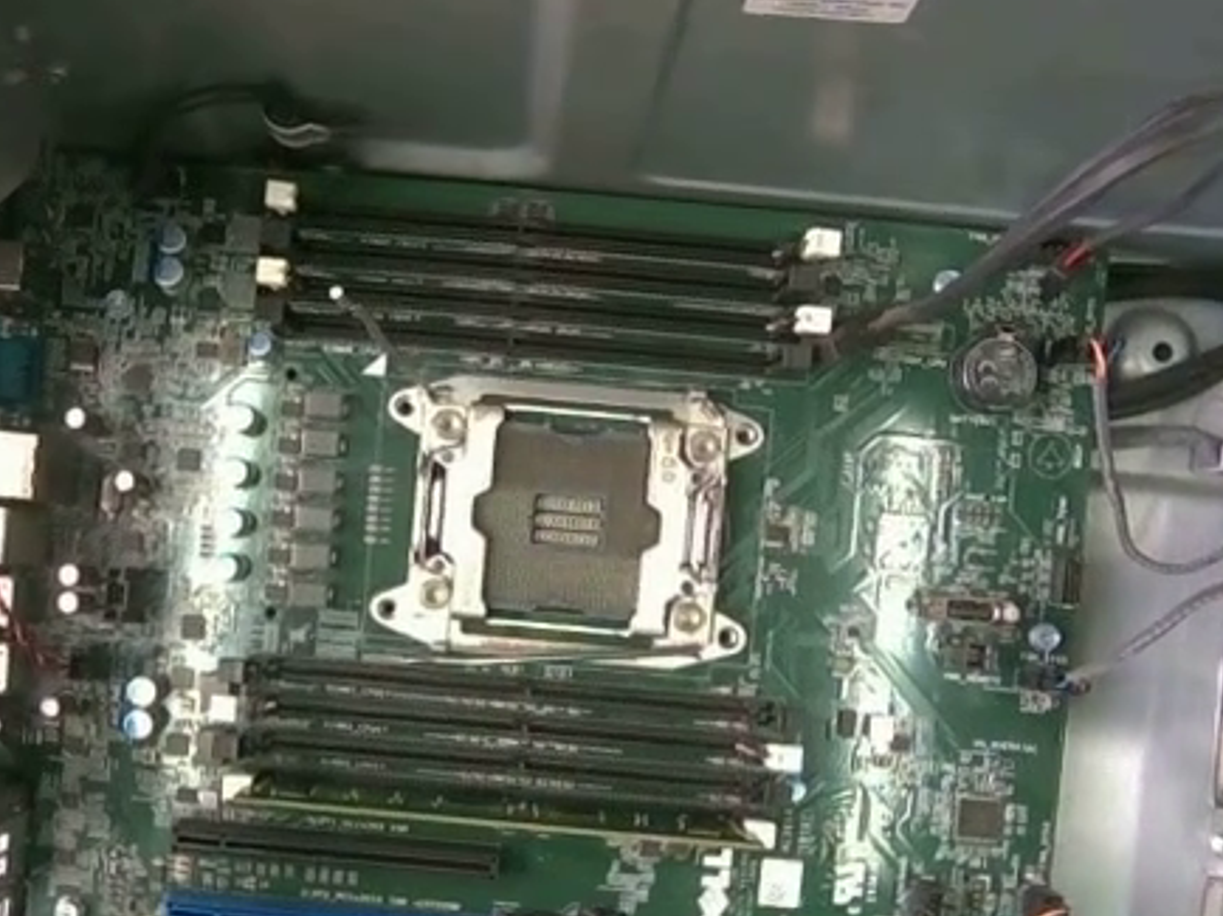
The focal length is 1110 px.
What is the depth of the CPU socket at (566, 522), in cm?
30.7
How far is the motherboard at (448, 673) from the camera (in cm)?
31.4
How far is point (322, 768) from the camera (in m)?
0.312
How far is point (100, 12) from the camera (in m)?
0.234
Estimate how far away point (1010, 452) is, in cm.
31.1
